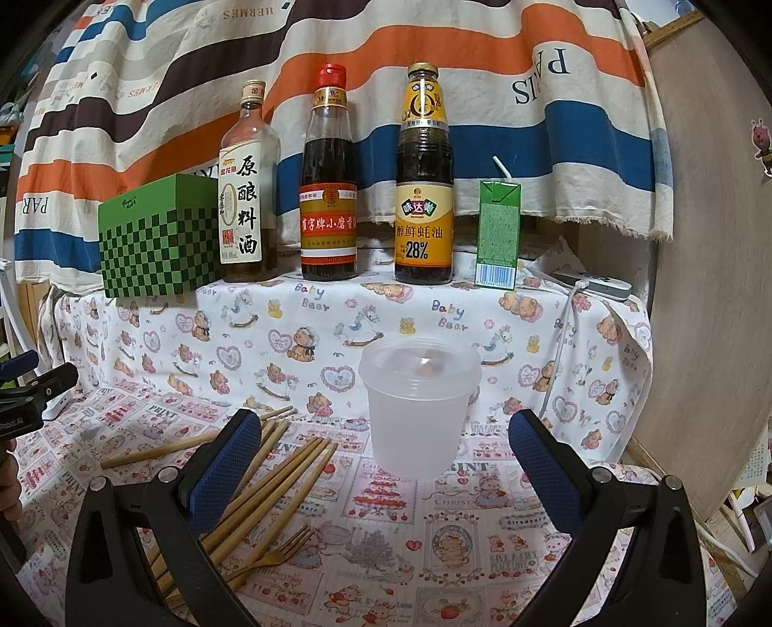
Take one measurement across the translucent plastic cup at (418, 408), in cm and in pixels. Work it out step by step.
Physical span ≈ 7.7 cm
Opposite edges: (368, 399), (465, 417)
Apparent span = √((465 - 368)² + (417 - 399)²) = 99 px
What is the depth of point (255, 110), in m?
0.262
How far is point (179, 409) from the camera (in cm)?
29.8
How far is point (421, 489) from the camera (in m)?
0.217
